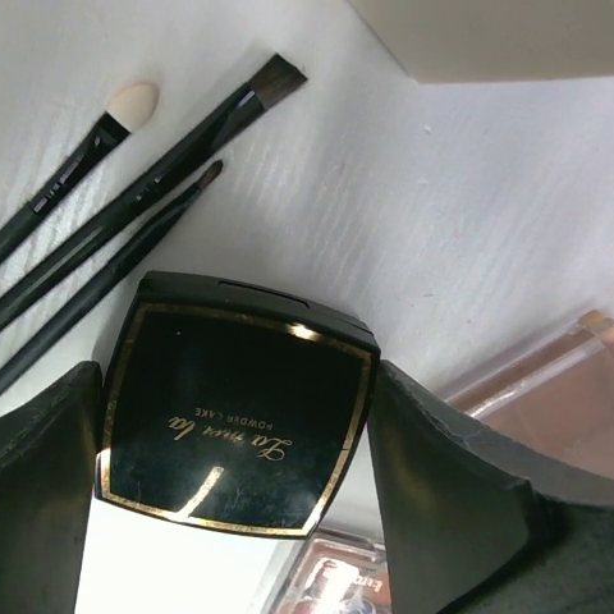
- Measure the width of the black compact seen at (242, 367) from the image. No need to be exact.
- 7 cm
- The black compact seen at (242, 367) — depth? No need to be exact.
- 13 cm
